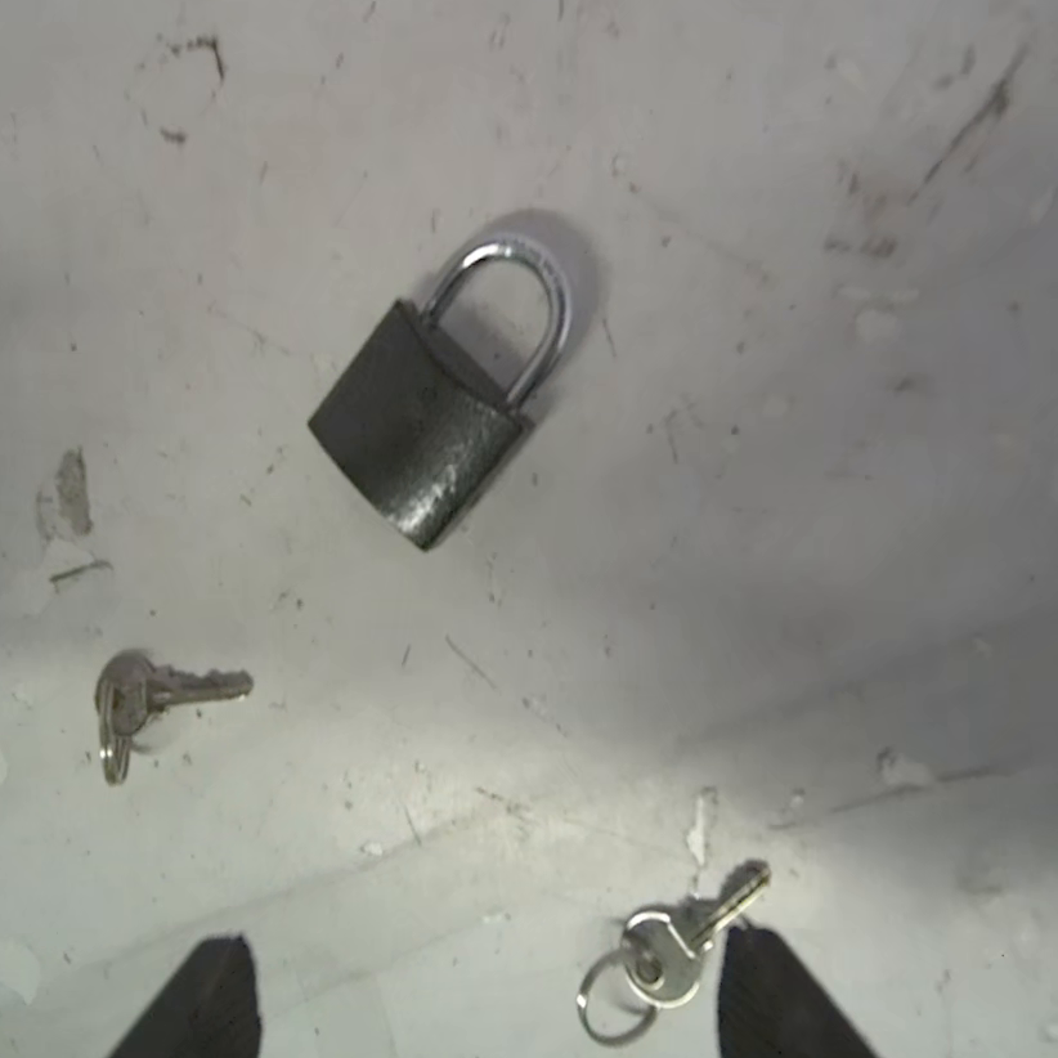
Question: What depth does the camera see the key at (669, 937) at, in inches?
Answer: 5.9 in

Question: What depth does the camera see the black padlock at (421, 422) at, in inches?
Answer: 5.8 in

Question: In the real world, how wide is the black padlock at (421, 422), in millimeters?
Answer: 31 mm

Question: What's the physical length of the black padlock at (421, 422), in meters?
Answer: 0.050 m

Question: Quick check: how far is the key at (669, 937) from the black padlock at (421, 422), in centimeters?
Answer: 9.3 cm

